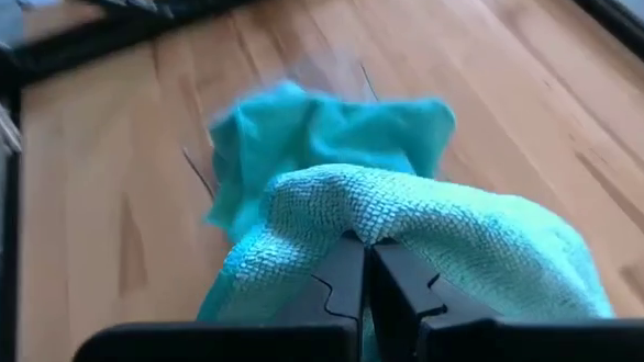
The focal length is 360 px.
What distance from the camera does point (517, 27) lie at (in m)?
0.441

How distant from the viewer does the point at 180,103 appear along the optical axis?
463mm

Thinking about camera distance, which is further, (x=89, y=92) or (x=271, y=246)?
(x=89, y=92)

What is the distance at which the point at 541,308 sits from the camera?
0.112 m

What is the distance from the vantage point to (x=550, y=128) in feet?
1.219

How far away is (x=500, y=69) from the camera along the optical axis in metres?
0.416

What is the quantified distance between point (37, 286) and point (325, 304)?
43.9 cm

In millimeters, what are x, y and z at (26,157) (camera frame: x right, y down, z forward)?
(-372, -30, 460)

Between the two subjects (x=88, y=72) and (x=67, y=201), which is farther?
(x=88, y=72)

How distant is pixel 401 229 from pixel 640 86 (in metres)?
0.447

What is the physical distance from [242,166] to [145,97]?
26.1 centimetres

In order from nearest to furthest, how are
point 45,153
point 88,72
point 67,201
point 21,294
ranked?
1. point 21,294
2. point 67,201
3. point 45,153
4. point 88,72

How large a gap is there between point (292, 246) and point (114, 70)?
51.6 centimetres

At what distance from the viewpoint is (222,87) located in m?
0.465

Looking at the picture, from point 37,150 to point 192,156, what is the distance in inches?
8.43

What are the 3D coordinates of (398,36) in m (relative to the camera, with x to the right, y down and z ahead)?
(0.100, -0.188, 0.462)

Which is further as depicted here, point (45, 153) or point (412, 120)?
point (45, 153)

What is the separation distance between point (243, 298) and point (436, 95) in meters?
0.367

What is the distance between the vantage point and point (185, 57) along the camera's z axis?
0.500 m

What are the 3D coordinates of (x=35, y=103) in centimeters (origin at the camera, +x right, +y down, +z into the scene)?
(-39.4, -10.7, 50.3)

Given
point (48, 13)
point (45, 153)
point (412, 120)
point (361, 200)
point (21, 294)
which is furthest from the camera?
point (48, 13)

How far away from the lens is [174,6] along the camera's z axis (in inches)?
20.22

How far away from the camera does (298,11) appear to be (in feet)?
1.673
